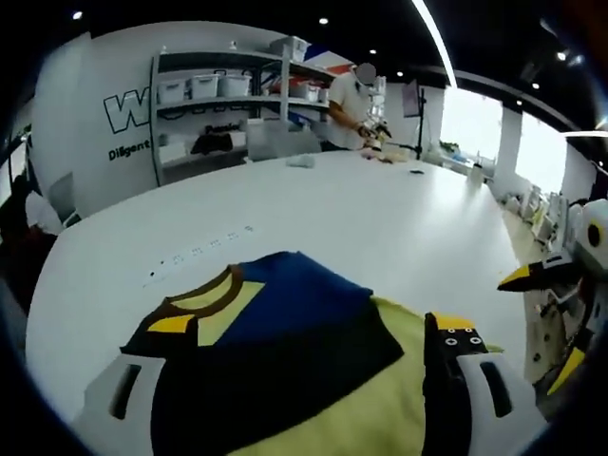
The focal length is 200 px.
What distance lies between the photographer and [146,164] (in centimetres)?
167.2

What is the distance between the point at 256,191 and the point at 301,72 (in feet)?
9.437

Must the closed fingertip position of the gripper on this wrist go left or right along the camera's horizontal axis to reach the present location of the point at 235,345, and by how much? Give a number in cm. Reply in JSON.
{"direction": "left", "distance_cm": 8.1}

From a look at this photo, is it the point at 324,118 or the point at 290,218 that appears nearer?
the point at 290,218

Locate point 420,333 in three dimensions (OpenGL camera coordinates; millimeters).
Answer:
(145, -137, -207)

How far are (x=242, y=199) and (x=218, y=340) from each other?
43.3 centimetres

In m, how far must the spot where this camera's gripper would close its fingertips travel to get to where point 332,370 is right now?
0.113

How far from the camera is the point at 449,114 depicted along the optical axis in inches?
145.95

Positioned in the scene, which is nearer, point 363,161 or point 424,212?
point 424,212

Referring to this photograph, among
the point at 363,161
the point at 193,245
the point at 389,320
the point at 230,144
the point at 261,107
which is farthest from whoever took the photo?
the point at 261,107

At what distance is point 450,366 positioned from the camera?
0.044 m

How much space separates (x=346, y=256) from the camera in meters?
0.354

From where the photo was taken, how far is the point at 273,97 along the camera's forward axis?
1.964m

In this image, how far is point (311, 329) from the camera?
0.218 m

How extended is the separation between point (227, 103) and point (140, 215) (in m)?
2.250

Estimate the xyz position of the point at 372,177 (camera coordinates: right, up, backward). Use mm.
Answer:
(280, 222, -830)

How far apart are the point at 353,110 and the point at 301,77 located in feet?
7.162

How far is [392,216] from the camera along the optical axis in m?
0.501

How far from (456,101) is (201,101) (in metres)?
5.733

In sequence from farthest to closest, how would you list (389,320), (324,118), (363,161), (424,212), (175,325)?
(324,118) > (363,161) > (424,212) > (389,320) > (175,325)

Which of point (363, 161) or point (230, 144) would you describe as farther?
point (230, 144)

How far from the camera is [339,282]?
10.91 inches

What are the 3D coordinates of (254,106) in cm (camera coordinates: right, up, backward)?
(-80.0, 177.8, -249.8)

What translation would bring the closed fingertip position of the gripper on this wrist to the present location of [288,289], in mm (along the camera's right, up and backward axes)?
(-26, -35, -148)

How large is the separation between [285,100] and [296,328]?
2.534m

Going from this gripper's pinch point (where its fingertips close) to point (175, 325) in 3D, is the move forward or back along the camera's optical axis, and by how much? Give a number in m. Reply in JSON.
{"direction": "back", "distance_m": 0.043}

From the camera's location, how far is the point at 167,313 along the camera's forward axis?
207 mm
